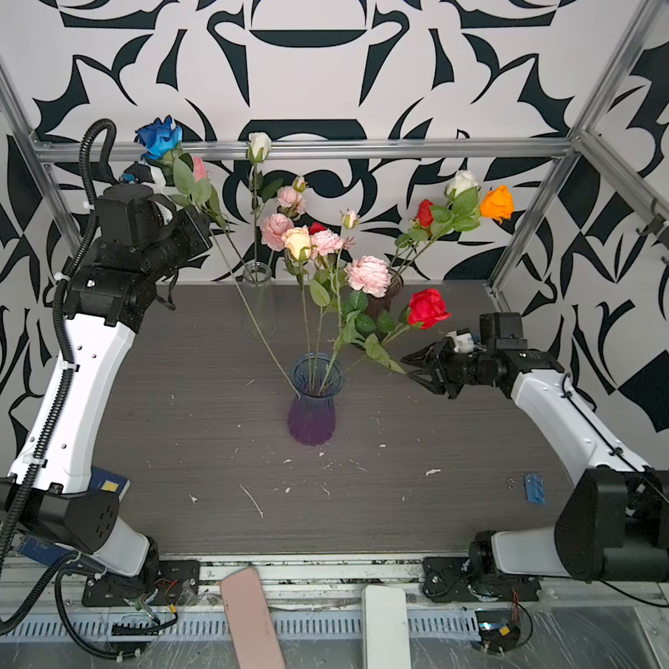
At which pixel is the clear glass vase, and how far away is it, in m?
(258, 295), 1.047 m
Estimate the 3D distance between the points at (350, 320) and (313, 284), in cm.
9.4
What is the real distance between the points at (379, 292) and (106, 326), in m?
0.437
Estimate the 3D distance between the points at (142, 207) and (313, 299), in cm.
37.4
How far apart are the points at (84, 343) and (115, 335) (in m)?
0.033
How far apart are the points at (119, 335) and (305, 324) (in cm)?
38.1
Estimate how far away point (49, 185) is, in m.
1.015
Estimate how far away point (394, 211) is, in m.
1.115
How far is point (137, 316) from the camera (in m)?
0.500
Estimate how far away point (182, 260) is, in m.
0.605
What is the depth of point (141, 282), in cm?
48.7
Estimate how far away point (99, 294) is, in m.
0.463
